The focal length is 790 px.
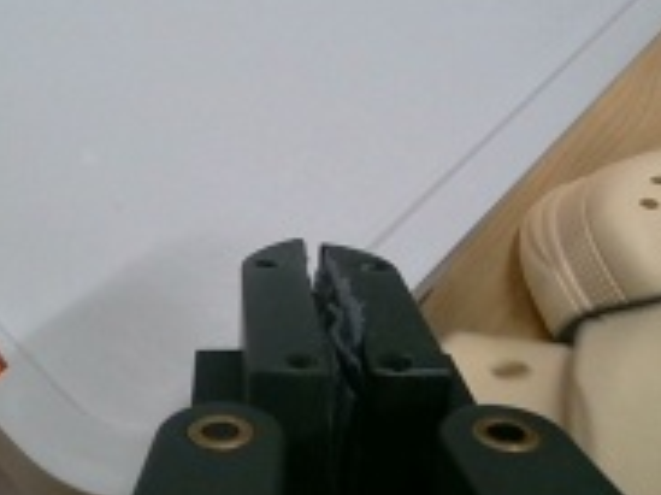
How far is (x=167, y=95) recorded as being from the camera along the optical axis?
0.137 meters

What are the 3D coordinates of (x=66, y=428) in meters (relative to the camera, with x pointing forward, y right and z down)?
(0.096, -0.034, 0.023)

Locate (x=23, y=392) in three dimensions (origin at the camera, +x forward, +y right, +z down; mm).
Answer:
(97, -40, 19)

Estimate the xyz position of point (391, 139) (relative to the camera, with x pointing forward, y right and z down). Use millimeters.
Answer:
(151, 11, -20)

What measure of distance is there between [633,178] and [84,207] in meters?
0.292

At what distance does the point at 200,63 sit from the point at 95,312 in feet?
0.185

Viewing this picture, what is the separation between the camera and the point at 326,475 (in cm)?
8.0

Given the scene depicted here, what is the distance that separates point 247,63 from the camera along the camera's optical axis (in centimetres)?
14.9

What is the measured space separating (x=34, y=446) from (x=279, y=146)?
0.069 meters

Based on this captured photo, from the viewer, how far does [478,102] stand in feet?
0.539

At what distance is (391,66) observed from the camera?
0.163 metres

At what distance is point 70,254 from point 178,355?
0.076 feet

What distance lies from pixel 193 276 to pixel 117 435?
0.081 ft

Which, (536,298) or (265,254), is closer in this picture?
(265,254)

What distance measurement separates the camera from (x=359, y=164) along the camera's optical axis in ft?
0.473

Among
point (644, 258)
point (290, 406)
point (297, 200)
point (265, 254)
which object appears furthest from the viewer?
point (644, 258)

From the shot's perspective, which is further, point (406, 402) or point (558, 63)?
point (558, 63)

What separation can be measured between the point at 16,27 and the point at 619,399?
0.155 meters

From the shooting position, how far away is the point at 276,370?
0.078 metres

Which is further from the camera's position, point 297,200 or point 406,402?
point 297,200

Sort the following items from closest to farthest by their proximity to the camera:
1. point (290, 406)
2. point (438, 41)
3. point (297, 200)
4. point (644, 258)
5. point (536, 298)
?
1. point (290, 406)
2. point (297, 200)
3. point (438, 41)
4. point (644, 258)
5. point (536, 298)

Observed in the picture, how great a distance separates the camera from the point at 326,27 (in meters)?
0.162

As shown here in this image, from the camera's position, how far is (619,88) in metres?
0.502
